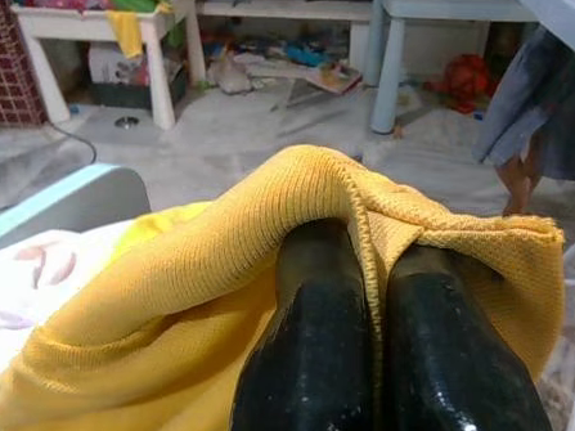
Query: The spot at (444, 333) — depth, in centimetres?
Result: 6 cm.
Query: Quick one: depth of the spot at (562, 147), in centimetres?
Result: 103 cm.
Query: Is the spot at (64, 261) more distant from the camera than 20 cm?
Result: Yes.
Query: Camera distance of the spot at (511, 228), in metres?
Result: 0.08 m.
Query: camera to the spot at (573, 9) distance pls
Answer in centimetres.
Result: 63 cm.
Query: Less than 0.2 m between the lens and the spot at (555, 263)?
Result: Yes.
